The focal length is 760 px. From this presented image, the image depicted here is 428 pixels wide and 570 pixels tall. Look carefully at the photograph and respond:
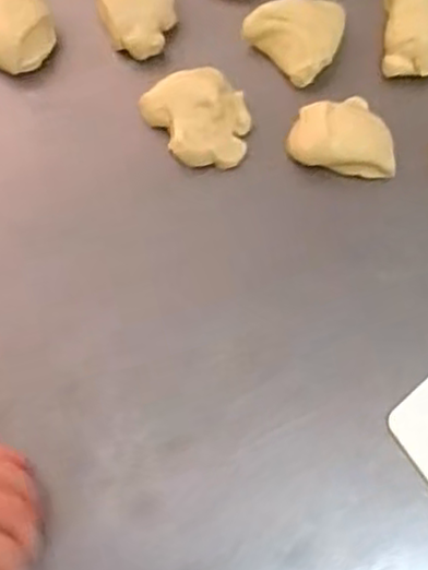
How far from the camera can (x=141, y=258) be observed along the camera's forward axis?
55.9 centimetres

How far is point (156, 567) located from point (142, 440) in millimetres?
83

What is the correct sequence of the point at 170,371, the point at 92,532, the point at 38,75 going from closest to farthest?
the point at 92,532, the point at 170,371, the point at 38,75

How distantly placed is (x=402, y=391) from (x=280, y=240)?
0.140 m

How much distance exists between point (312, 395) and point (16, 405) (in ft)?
0.669

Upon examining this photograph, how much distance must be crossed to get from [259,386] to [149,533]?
0.400 feet

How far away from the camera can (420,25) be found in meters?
0.569

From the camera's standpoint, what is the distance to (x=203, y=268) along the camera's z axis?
54.9cm

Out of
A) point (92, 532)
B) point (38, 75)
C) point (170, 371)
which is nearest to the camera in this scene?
point (92, 532)

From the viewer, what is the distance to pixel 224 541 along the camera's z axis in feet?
1.536

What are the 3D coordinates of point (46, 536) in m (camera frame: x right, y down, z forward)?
(-0.108, 0.162, 0.474)

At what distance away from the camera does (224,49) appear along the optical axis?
606 millimetres

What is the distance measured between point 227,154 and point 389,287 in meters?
0.149

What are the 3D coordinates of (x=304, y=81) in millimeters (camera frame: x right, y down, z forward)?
(66, -146, 573)

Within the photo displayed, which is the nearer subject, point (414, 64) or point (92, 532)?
point (92, 532)

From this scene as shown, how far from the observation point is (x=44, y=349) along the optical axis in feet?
1.778

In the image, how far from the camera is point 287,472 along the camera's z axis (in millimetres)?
485

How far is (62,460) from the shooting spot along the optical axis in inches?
19.56

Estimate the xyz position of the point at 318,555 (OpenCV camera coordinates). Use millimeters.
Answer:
(66, 171, 461)

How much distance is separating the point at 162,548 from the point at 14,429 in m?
0.131

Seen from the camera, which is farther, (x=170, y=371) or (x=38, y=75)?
(x=38, y=75)

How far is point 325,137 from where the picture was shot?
0.537 metres
